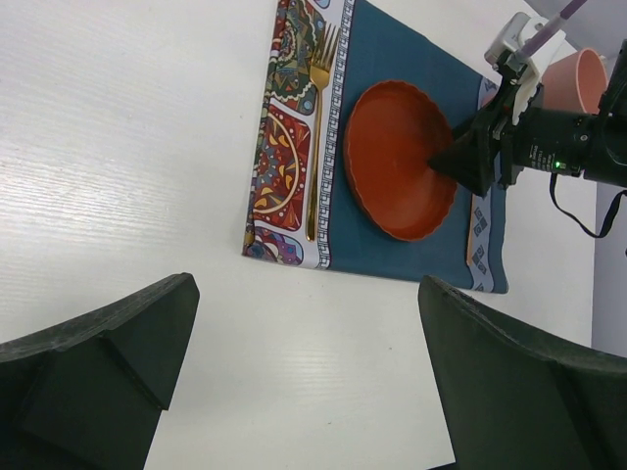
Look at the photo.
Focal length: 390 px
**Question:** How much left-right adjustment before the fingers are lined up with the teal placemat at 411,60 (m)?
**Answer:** Maybe 0.112m to the right.

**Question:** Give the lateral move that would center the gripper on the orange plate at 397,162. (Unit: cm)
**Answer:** I'd say 9.1cm to the right.

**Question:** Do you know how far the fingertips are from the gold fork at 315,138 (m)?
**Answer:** 0.250m from the fingertips.

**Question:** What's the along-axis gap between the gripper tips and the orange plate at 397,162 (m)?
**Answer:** About 0.260m.

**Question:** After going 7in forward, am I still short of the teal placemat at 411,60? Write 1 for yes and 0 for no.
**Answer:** 1

